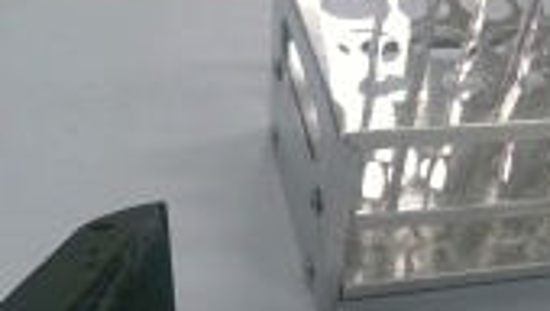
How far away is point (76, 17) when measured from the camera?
0.369m

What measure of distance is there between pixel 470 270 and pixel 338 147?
75 mm

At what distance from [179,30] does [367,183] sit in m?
0.188

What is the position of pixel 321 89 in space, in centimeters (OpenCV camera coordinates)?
(1.3, -1.8, 19.4)

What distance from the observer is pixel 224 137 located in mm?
296

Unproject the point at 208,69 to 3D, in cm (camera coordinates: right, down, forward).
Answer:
(-2.9, -3.9, 33.5)

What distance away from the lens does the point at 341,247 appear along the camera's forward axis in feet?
0.672

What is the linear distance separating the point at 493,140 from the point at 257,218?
101 mm

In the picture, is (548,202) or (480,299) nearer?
(548,202)

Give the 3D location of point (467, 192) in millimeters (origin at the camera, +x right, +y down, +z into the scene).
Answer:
(57, 11, 205)

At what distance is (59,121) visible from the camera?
30.2cm

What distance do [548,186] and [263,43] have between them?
0.184 m

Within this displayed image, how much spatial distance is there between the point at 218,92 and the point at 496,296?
0.155m

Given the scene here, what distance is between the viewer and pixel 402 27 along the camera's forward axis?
21.9 cm

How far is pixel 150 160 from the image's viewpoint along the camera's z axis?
0.930 ft

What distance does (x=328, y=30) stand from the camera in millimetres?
216

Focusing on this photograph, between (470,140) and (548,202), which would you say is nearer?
(470,140)

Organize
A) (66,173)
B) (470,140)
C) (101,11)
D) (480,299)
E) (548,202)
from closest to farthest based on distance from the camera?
(470,140)
(548,202)
(480,299)
(66,173)
(101,11)

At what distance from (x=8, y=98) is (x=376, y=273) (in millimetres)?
183

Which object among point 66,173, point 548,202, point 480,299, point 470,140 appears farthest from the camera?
point 66,173

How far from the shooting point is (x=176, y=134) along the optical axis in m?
0.297

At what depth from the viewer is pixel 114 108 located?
12.21 inches

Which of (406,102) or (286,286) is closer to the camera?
(406,102)
